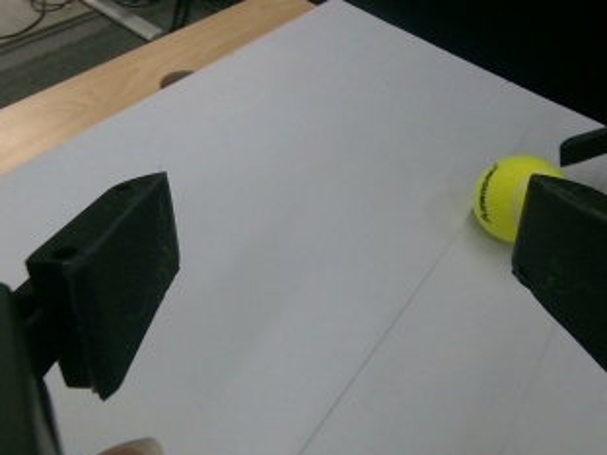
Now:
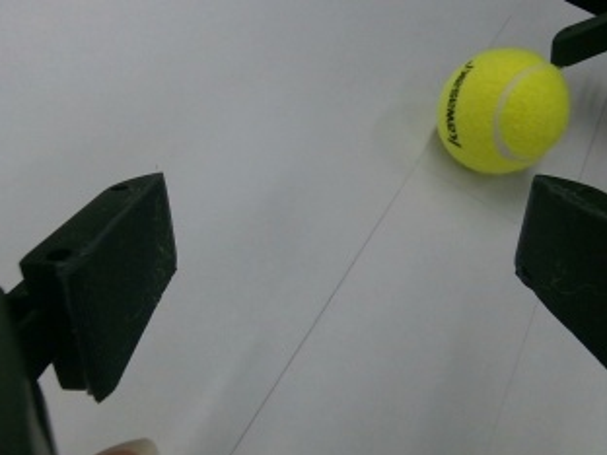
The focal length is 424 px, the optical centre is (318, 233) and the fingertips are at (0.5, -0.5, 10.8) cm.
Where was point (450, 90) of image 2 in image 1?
[482, 182]
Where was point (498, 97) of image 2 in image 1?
[516, 188]
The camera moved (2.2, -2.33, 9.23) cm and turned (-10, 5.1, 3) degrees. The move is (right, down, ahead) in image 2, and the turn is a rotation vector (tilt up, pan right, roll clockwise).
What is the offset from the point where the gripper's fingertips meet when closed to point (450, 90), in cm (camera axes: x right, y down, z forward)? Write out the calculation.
Same point in image 1: (482, 182)
Lens distortion: small, but the shift is too small to rely on once the turn is undone
Depth ≈ 22.5 cm
Right of the camera = (x − centre x) × depth / focal length = (450 − 318) × 22.5 / 424 = 7.0 cm
Down from the camera = (y − centre y) × depth / focal length = (90 − 233) × 22.5 / 424 = -7.6 cm
From the fingertips = (right, down, depth) − fingertips = (7.0, -7.6, 22.5) − (0.5, -0.5, 10.8) = (6.5, -7.1, 11.7) cm
Would closing now pinch that exact spot? no
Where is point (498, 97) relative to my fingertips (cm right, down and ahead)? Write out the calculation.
Same point in image 1: (516, 188)
Lens distortion: small
Corrected for the turn = (516, 188) rotated by (10, -5.1, -3) degrees = (473, 105)
Disparity in x = 473 − 498 = -25 px
Pixels from centre = 473 − 318 = 155 px
Depth = (focal length × move right − pixels from centre × move ahead) / disparity = (424 × 2.2 − 155 × 9.23) / (-25) = (932.8 − 1430.65) / (-25) = -497.85 / (-25) = 19.9 cm
Right of the camera = (x − centre x) × depth / focal length = (498 − 318) × 19.9 / 424 = 8.4 cm
Down from the camera = (y − centre y) × depth / focal length = (97 − 233) × 19.9 / 424 = -6.4 cm
From the fingertips = (right, down, depth) − fingertips = (8.4, -6.4, 19.9) − (0.5, -0.5, 10.8) = (7.9, -5.9, 9.1) cm
Would closing now pinch that exact spot? no
